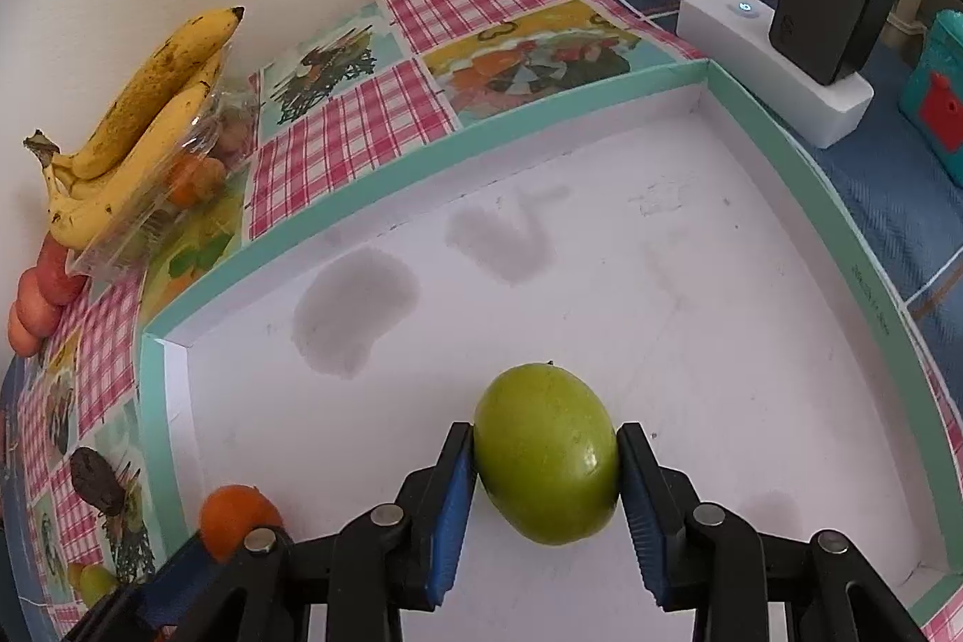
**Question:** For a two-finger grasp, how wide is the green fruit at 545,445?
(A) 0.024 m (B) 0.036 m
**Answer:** (B)

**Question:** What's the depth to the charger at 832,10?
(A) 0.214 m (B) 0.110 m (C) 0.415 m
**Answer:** (B)

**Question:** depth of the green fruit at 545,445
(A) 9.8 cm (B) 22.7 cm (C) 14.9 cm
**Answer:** (A)

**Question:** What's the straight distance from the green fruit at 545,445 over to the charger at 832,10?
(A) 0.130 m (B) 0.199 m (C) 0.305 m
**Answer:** (B)

